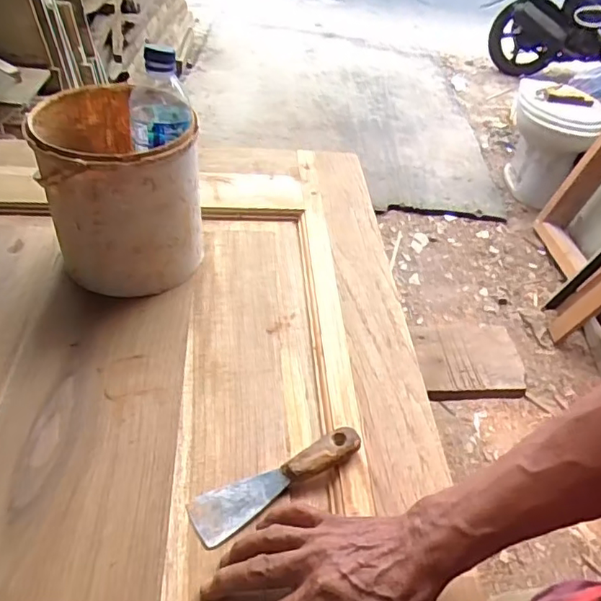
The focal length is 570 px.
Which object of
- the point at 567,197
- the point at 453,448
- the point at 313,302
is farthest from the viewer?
the point at 567,197

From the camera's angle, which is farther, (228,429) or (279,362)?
(279,362)

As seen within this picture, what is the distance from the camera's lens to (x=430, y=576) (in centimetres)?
39.6

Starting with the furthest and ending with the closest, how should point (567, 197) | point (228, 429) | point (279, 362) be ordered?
point (567, 197) → point (279, 362) → point (228, 429)

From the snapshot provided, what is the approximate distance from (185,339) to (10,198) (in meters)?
0.38

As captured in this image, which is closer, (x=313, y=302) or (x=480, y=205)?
(x=313, y=302)

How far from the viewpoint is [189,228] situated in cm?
66.8

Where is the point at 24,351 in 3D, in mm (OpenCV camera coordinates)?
(-293, 54, 598)

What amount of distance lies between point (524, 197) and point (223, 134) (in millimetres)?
1439

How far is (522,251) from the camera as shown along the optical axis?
2.16 meters

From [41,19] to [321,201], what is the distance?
3.721ft

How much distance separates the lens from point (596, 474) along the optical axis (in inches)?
14.44

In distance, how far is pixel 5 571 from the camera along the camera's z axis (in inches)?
17.57

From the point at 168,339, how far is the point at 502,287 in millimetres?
1621

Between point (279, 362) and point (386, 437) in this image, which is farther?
point (279, 362)

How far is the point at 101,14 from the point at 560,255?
2.06 metres

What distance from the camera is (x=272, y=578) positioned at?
1.361 feet

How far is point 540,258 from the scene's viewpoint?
2131mm

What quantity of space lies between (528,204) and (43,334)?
2169 mm

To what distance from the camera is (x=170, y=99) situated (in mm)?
625

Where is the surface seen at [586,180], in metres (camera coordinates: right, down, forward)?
(1.086, -0.455, 2.142)

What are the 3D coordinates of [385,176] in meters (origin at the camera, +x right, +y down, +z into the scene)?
(0.365, -0.529, 2.419)

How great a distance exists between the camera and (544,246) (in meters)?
2.19
